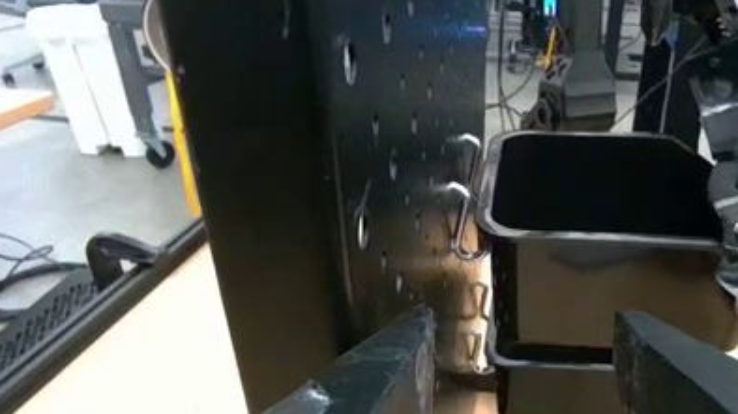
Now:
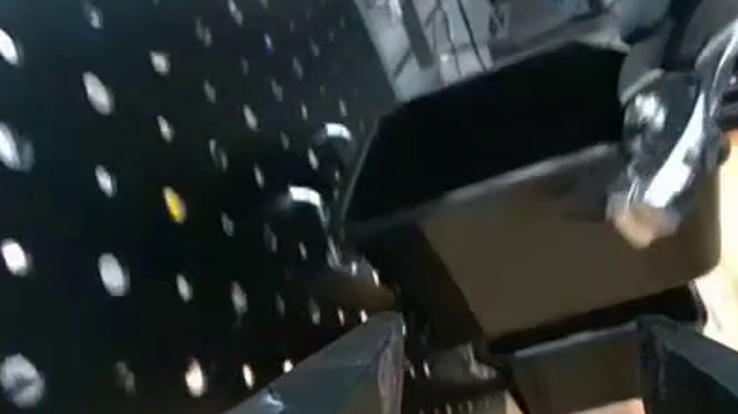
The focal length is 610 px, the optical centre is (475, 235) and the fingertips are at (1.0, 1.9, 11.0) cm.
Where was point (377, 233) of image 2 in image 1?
[508, 240]
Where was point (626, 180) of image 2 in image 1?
out of view
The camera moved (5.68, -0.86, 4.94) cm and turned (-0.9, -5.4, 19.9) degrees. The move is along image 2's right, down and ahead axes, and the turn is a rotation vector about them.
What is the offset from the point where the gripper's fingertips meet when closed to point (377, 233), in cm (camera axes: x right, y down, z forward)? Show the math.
In image 1: (508, 240)
Lens distortion: small
Corrected for the turn = (508, 240) rotated by (0.9, 5.4, -19.9) degrees = (563, 209)
Disparity in x = 563 - 377 = 186 px
Pixels from centre = 563 - 475 = 88 px
Depth = (focal length · move right - pixels from centre · move ahead) / disparity = (610 · 5.68 - 88 · 4.94) / 186 = (3464.8 - 434.72) / 186 = 3030.08 / 186 = 16.3 cm
Right of the camera = (x - centre x) · depth / focal length = (377 - 475) · 16.3 / 610 = -2.6 cm
Down from the camera = (y - centre y) · depth / focal length = (233 - 235) · 16.3 / 610 = -0.1 cm
From the fingertips = (right, down, depth) - fingertips = (-2.6, -0.1, 16.3) - (1.0, 1.9, 11.0) = (-3.6, -2.0, 5.3) cm
Between the fingers? no
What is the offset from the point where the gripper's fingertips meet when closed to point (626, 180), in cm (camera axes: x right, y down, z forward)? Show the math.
In image 1: out of view, so can't triangulate
Depth ≈ 13.0 cm
Right of the camera = (x - centre x) · depth / focal length = (626 - 475) · 13.0 / 610 = 3.2 cm
Down from the camera = (y - centre y) · depth / focal length = (180 - 235) · 13.0 / 610 = -1.2 cm
From the fingertips = (right, down, depth) - fingertips = (3.2, -1.2, 13.0) - (1.0, 1.9, 11.0) = (2.2, -3.1, 2.0) cm
Between the fingers? no
